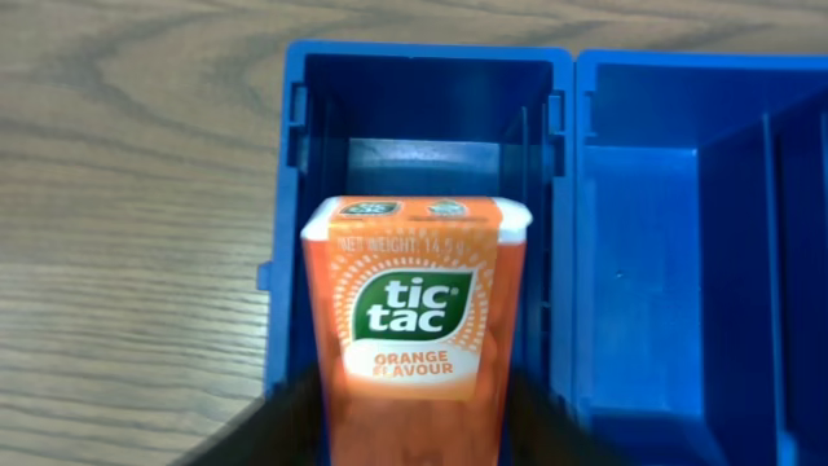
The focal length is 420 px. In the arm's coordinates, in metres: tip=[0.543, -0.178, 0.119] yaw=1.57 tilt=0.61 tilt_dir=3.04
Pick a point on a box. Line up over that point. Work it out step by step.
Box: pixel (656, 150)
Going straight down, the gripper lands at: (406, 389)
Offset right in the picture ≈ 0.129 m
Offset up in the picture ≈ 0.097 m
Picture right, in the arm's axes = (cos(yaw), sin(yaw)) = (cos(1.57), sin(1.57)) = (0.001, 1.000)
Picture up, in the arm's axes = (-sin(yaw), cos(yaw)) = (-1.000, 0.001)
Move = offset right × picture right + offset up × picture up = 0.129 × (0.001, 1.000) + 0.097 × (-1.000, 0.001) = (-0.097, 0.129) m
New position = tip + move = (0.543, -0.178) + (-0.097, 0.129) = (0.446, -0.049) m
Distance to move = √((-0.097)² + 0.129²) = 0.161 m
Lined up to begin with (within 0.02 m)? 0.161 ≥ 0.02, so no
